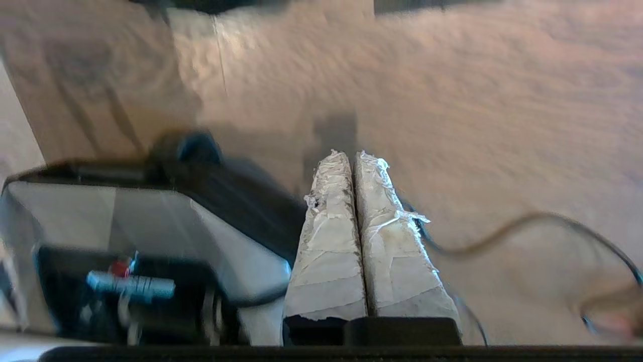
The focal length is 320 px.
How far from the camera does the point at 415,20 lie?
1.434 ft

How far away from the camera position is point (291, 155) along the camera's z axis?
0.563 m

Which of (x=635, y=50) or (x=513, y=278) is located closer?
(x=635, y=50)

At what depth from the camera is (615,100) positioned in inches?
16.99

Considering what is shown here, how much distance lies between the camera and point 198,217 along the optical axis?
1.130ft

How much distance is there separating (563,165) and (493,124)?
127 millimetres

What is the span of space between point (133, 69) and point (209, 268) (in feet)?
1.271

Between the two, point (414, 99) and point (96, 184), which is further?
point (414, 99)

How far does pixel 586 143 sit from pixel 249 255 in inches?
19.66

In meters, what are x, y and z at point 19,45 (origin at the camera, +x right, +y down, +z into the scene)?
(-0.533, -0.242, 0.558)

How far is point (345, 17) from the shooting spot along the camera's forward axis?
452 mm

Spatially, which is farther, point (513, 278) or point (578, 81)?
point (513, 278)

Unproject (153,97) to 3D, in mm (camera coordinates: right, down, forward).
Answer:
(-295, -150, 558)

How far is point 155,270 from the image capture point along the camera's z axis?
38.7cm

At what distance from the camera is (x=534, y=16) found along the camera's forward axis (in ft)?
1.339

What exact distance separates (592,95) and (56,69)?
2.830 ft

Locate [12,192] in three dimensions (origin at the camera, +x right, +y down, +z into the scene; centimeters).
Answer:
(-36.2, 1.1, 37.1)

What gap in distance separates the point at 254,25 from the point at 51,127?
18.58 inches

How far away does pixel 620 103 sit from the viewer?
17.00 inches

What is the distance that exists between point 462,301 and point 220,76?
2.054ft

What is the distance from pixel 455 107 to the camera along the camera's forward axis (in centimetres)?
47.7
